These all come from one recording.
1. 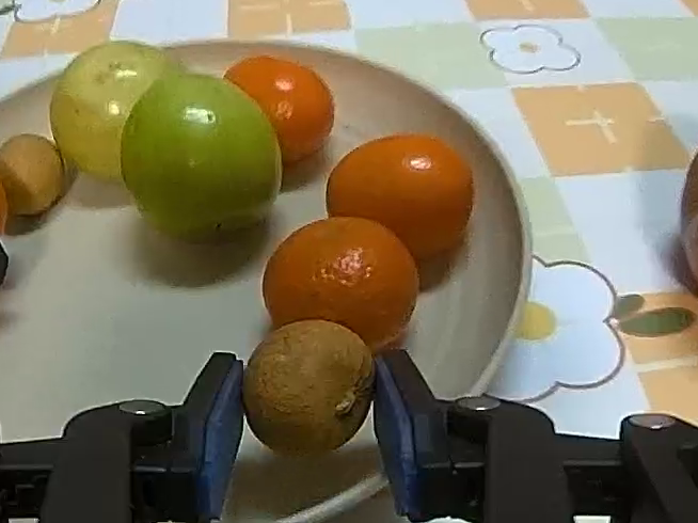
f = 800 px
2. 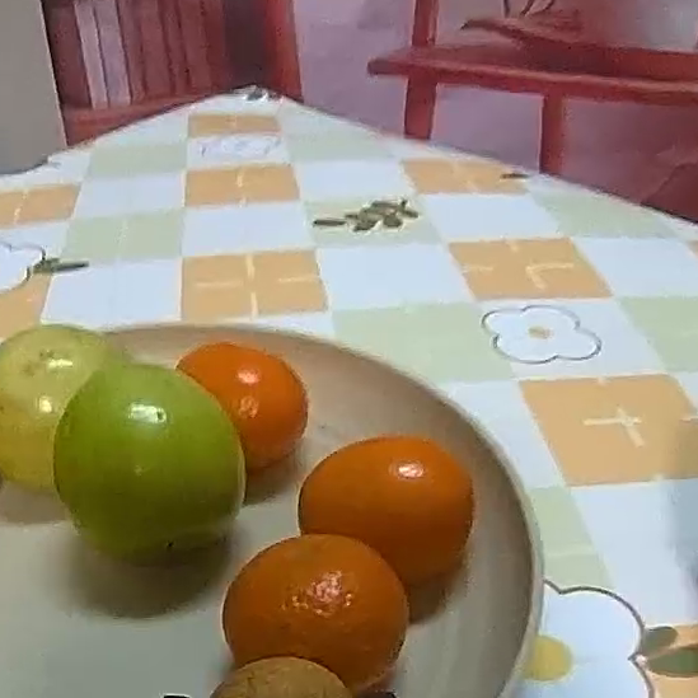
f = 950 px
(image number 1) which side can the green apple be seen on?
left
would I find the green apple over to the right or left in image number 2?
left
